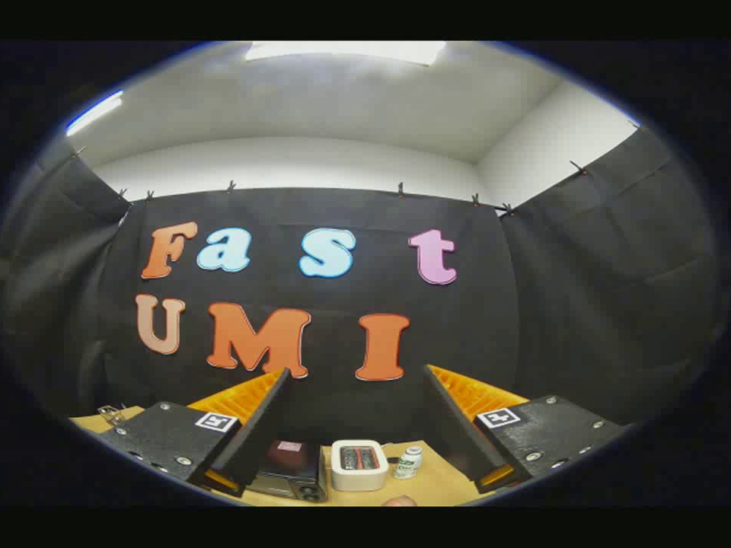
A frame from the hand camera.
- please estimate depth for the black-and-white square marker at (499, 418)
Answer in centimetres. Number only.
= 6.7
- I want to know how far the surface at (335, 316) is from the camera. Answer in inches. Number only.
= 30.4
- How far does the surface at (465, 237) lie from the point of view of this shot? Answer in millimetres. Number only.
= 974
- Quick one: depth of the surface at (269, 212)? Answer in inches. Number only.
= 34.1
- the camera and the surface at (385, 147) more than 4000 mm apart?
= Nope.
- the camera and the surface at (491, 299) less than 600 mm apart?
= Nope.
